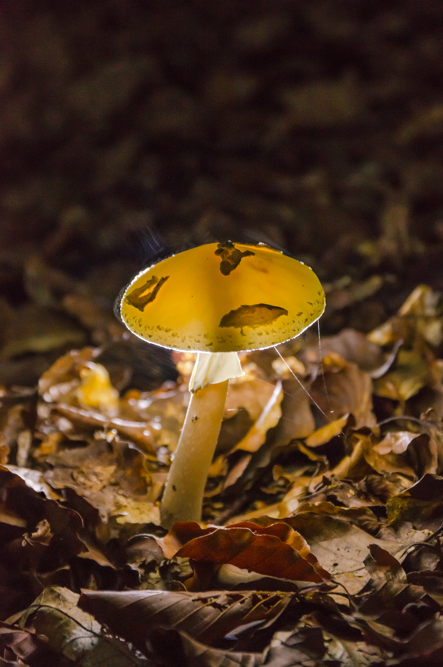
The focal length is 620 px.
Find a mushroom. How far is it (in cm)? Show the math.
Pixel: (216, 331)
Edge pixels: (162, 523), (244, 245)
Span in the image = √((244 - 162)² + (523 - 245)²) = 290 px
True span ≈ 10.4 cm
Depth = focal length · true span / span in the image = 620 · 10.4 / 290 = 22.2 cm
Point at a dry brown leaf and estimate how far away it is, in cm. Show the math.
Pixel: (182, 612)
Edge pixels: (82, 608), (284, 608)
Span in the image = 284 - 82 = 202 px
True span ≈ 6.5 cm
Depth = focal length · true span / span in the image = 620 · 6.5 / 202 = 20.0 cm
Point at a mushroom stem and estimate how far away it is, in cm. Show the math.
Pixel: (193, 455)
Edge pixels: (169, 527), (218, 382)
Span in the image = √((218 - 169)² + (527 - 382)²) = 153 px
True span ≈ 6.4 cm
Depth = focal length · true span / span in the image = 620 · 6.4 / 153 = 25.9 cm
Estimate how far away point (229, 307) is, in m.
0.213
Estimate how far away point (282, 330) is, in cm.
21.5
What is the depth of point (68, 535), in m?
0.225
